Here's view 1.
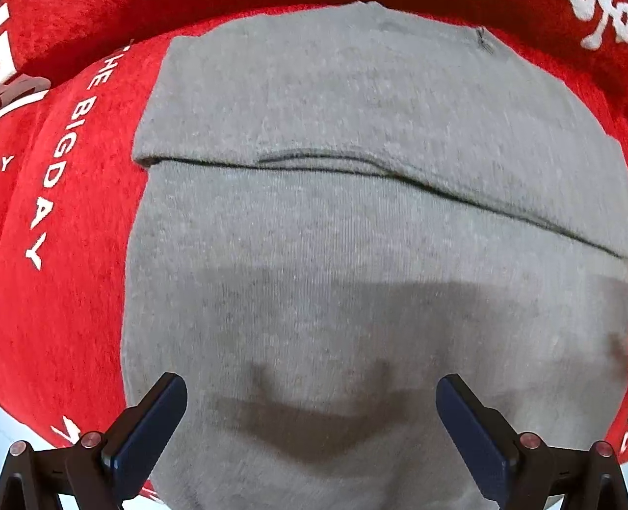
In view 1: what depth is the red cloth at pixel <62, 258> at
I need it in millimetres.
207 millimeters.
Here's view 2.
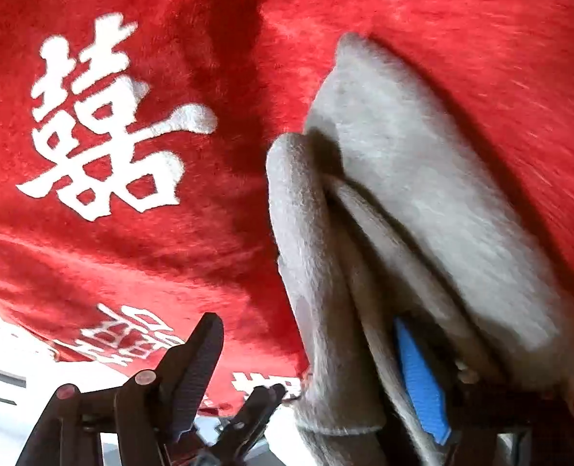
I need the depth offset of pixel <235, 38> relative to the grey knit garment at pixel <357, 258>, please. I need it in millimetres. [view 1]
61 millimeters.
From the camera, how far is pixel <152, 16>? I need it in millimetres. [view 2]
178 millimeters.
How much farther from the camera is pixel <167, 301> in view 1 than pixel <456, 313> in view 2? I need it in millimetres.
89 millimeters.
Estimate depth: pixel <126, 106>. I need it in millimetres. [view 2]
234 millimeters.
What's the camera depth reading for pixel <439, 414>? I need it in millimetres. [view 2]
63 millimeters.
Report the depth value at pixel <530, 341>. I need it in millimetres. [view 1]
160 millimeters.
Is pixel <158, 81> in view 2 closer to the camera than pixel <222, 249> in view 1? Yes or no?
No.
